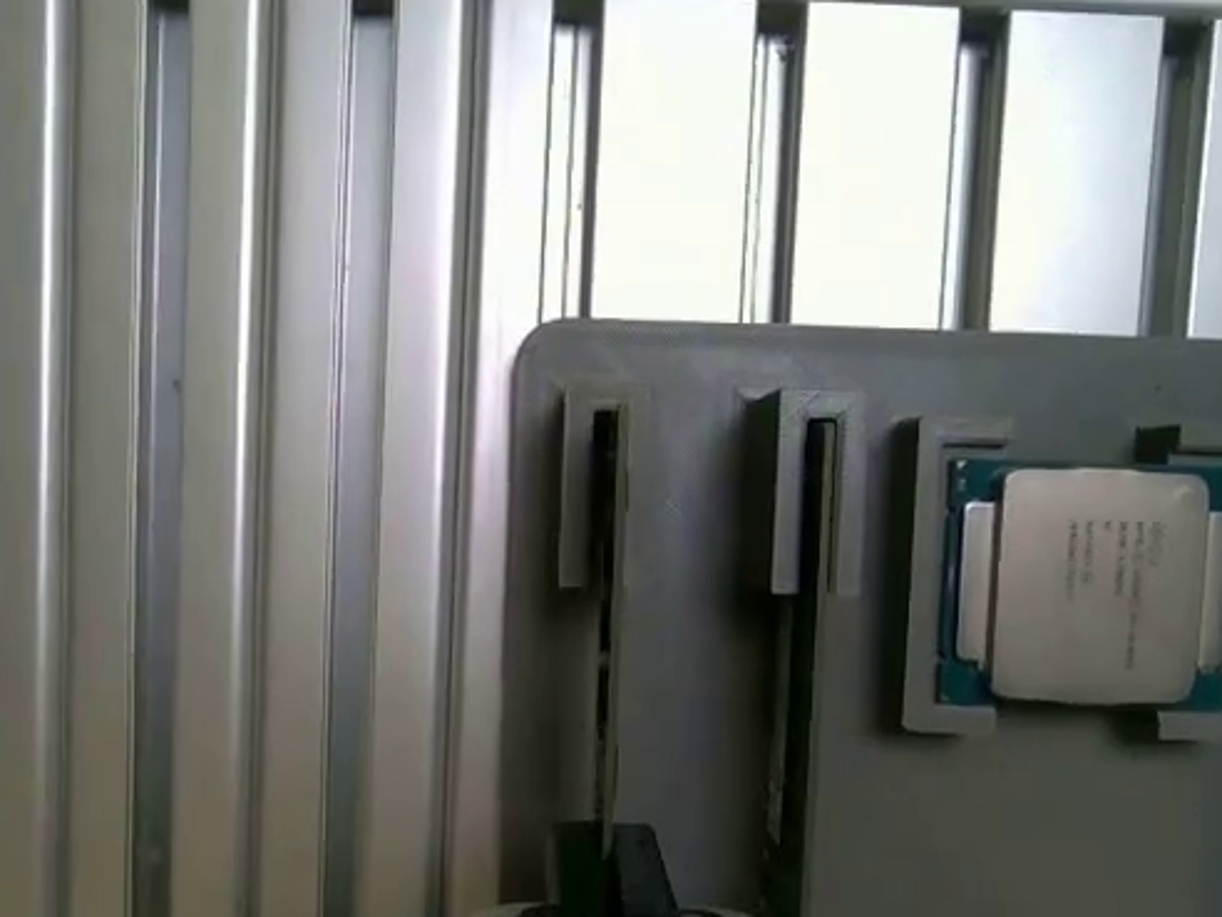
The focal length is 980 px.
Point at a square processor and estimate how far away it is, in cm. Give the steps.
Pixel: (1086, 572)
Opposite edges: (1085, 705), (1091, 469)
Apparent size = sqrt((1091 - 1085)**2 + (705 - 469)**2) = 236 px
Real size ~ 4.3 cm
Distance = focal length * real size / apparent size = 980 * 4.3 / 236 = 17.9 cm
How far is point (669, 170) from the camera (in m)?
0.191
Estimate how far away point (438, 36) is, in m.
0.191
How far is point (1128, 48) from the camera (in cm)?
18.9
